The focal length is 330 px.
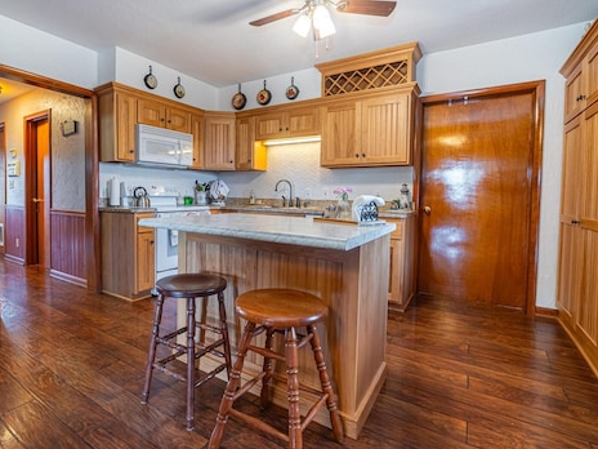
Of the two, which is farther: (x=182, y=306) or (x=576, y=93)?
(x=576, y=93)

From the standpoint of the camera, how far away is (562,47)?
3.14m

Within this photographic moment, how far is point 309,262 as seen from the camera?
164 centimetres

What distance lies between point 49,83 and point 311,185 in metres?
3.02

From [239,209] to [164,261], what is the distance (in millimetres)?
1164

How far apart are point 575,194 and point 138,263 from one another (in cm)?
377

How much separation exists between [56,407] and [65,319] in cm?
132

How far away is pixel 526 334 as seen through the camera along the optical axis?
2892mm

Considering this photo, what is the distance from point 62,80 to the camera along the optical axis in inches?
119

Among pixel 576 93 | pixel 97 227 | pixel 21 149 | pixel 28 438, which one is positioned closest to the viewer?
pixel 28 438

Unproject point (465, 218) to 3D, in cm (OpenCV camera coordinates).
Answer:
(169, -7, 363)

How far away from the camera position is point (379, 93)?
3442mm

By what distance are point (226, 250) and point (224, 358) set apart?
57cm

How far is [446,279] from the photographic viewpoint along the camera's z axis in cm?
375

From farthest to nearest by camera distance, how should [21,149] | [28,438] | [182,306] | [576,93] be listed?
[21,149]
[576,93]
[182,306]
[28,438]

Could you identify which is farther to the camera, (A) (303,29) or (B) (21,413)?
(A) (303,29)

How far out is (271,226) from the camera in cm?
157

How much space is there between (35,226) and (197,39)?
3.63m

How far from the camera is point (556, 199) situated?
3.26 m

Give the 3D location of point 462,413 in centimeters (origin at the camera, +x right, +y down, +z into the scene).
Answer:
(80, 95, 182)

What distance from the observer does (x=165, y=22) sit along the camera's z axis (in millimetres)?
2766

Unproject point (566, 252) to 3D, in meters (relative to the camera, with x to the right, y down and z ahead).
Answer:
(2.18, 0.22, 3.02)

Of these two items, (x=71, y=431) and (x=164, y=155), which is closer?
(x=71, y=431)
